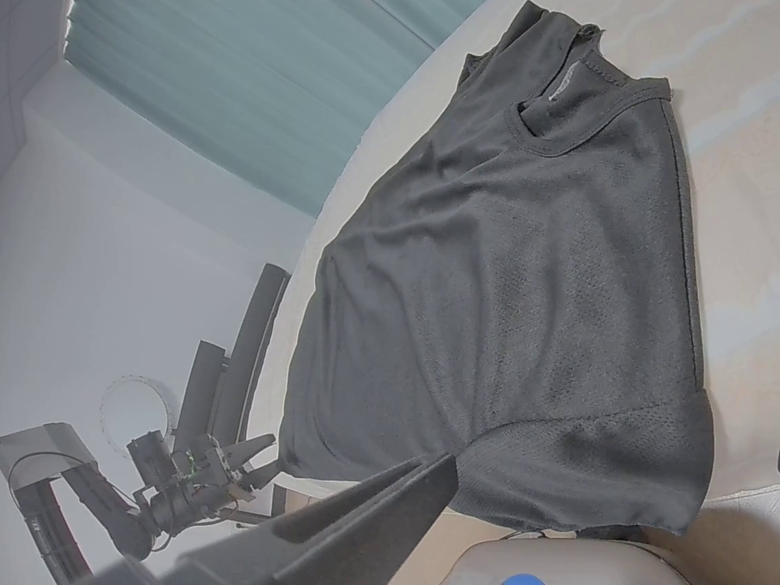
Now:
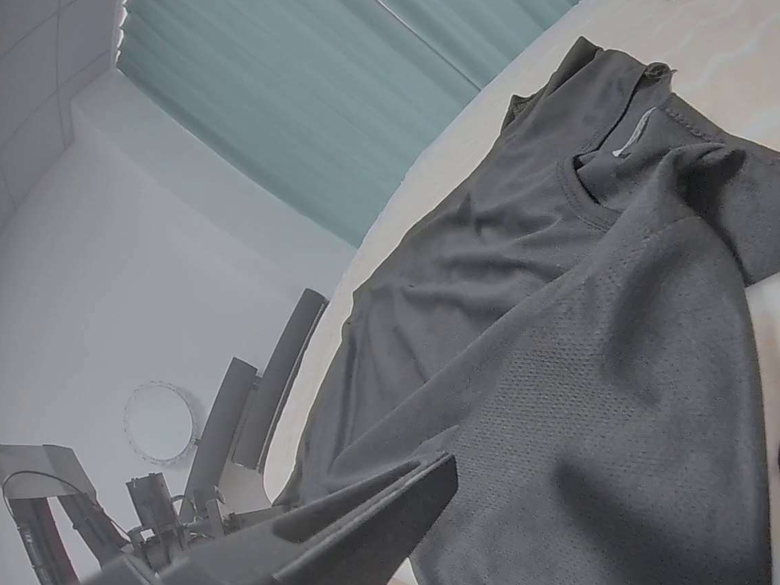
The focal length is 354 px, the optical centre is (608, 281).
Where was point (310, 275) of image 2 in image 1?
[269, 250]
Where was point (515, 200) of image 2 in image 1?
[470, 141]
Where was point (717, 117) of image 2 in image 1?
[627, 68]
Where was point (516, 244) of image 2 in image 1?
[472, 172]
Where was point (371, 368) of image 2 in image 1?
[349, 305]
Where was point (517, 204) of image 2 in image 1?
[472, 144]
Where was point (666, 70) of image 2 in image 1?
[597, 30]
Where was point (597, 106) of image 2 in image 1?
[540, 62]
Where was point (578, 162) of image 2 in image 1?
[522, 107]
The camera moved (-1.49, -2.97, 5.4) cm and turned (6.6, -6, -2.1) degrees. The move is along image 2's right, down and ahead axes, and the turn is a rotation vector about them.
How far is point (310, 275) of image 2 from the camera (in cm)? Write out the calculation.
In image 1: (269, 250)
Lens distortion: too large to triangulate
Depth ≈ 199.1 cm
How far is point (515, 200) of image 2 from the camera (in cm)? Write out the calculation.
In image 1: (470, 141)
Lens distortion: too large to triangulate
Depth ≈ 22.8 cm
